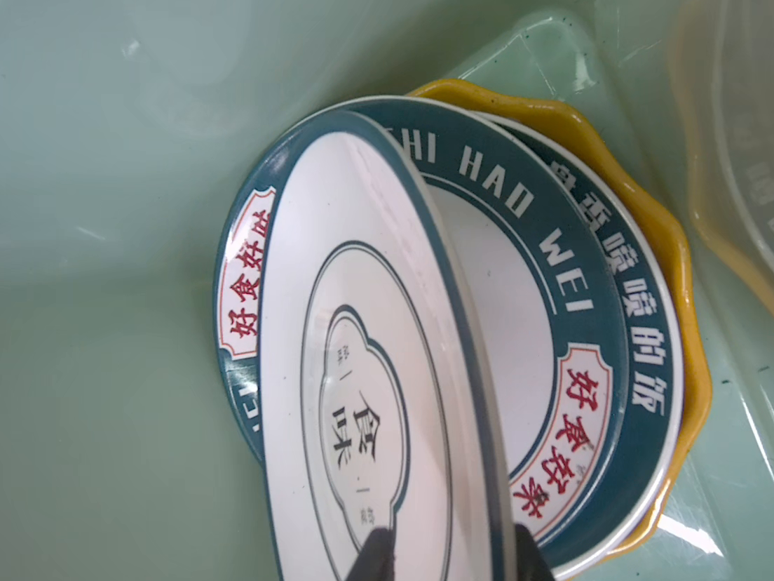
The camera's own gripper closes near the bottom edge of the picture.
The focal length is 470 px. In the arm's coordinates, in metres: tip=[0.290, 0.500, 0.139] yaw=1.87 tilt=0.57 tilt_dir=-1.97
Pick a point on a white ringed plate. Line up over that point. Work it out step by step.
White ringed plate: pixel (348, 331)
Spot straight below the gripper: (457, 524)
Error right in the picture ≈ -0.048 m
Error up in the picture ≈ 0.031 m
Picture right, in the arm's axes = (cos(yaw), sin(yaw)) = (cos(1.87), sin(1.87)) = (-0.295, 0.956)
Picture up, in the arm's axes = (-sin(yaw), cos(yaw)) = (-0.956, -0.295)
Move = error right · picture right + error up · picture up = -0.048 · (-0.295, 0.956) + 0.031 · (-0.956, -0.295) = (-0.015, -0.055) m
Target = tip + move = (0.290, 0.500) + (-0.015, -0.055) = (0.275, 0.445) m
Length of the move = √((-0.015)² + (-0.055)²) = 0.057 m
Lined up to begin with (within 0.02 m)? 0.057 ≥ 0.02, so no
